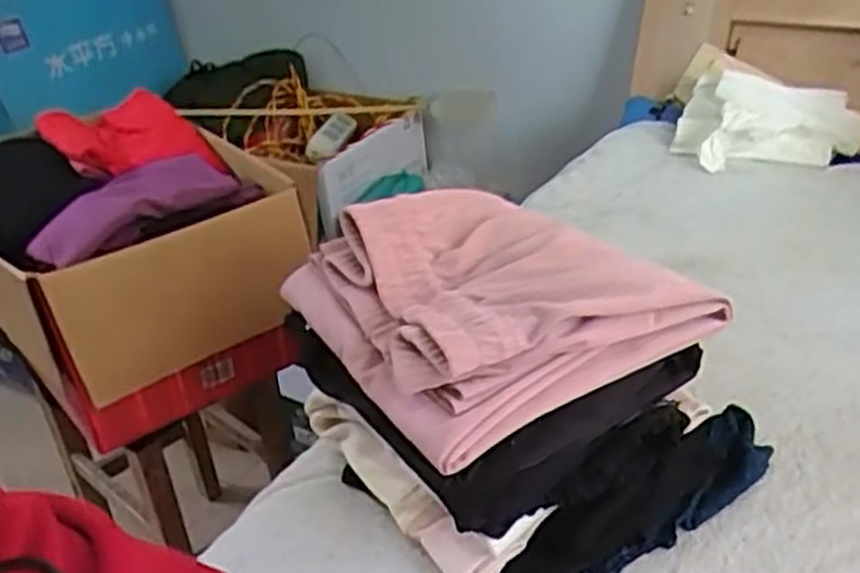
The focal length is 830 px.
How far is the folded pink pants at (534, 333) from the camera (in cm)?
62.2
